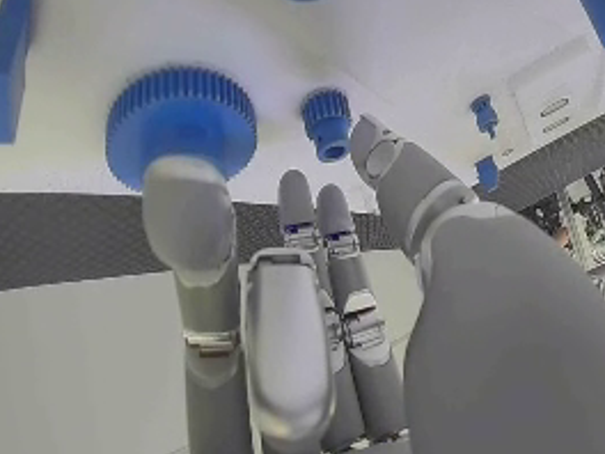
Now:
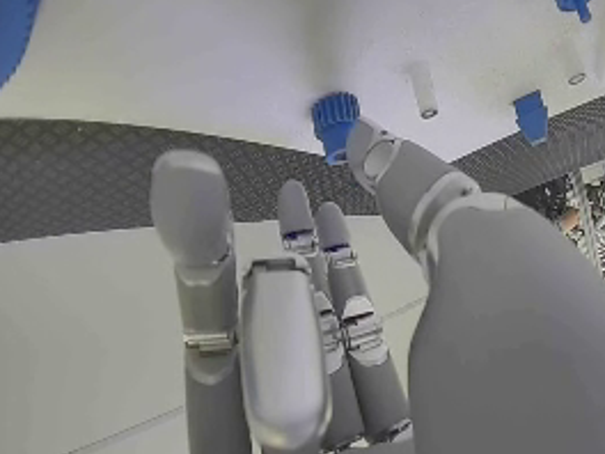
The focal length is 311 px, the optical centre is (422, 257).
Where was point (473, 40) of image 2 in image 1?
[439, 144]
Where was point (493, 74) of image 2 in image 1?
[456, 155]
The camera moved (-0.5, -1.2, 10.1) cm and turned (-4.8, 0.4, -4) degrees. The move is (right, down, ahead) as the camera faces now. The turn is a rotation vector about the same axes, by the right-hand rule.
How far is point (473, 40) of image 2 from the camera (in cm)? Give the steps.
In image 1: (439, 144)
Lens distortion: too large to triangulate
Depth by eye ≈ 11.7 cm
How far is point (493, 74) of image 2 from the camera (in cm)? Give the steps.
In image 1: (456, 155)
Lens distortion: too large to triangulate
Depth by eye ≈ 14.9 cm
